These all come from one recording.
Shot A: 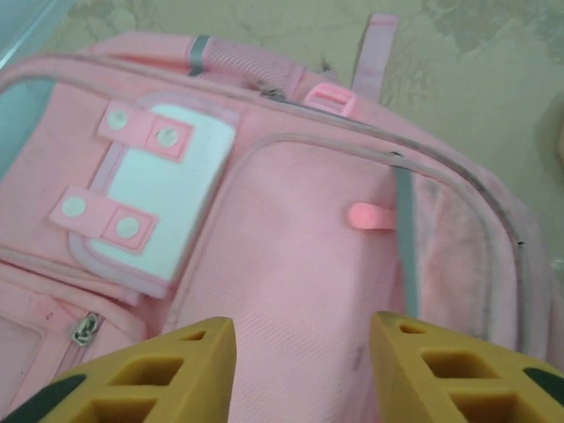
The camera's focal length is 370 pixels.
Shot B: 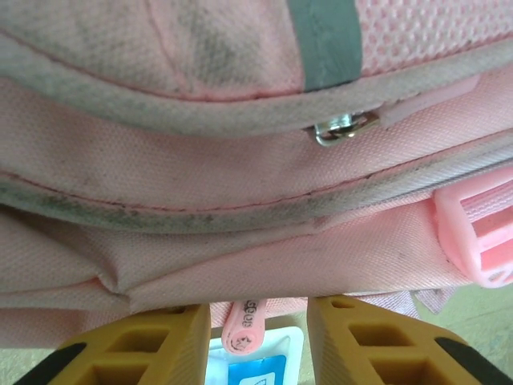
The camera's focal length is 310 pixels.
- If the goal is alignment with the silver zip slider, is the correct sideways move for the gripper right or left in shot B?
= right
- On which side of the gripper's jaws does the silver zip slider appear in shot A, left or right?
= left
